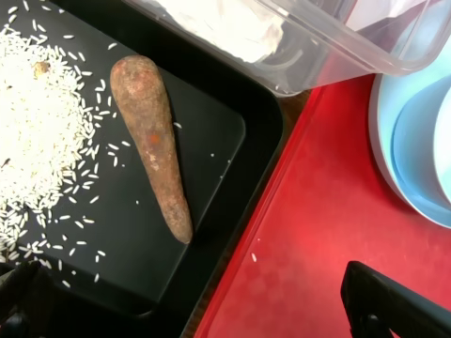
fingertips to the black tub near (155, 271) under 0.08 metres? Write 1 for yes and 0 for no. 0
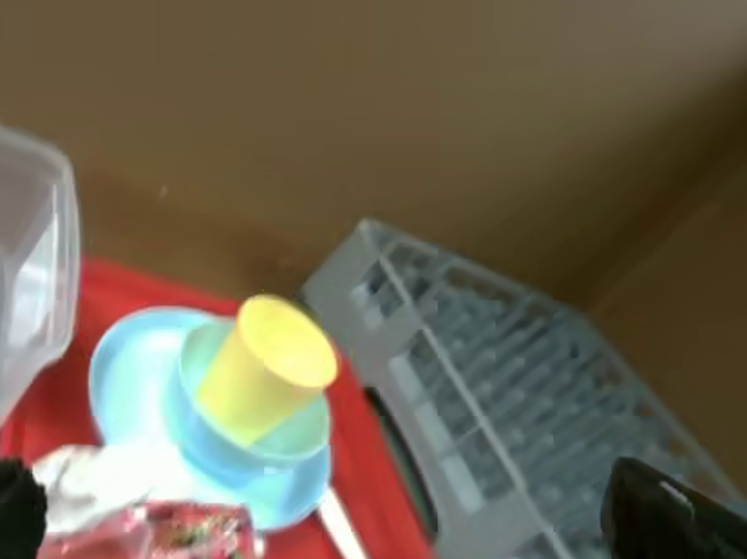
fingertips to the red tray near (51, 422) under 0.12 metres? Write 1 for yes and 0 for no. 0
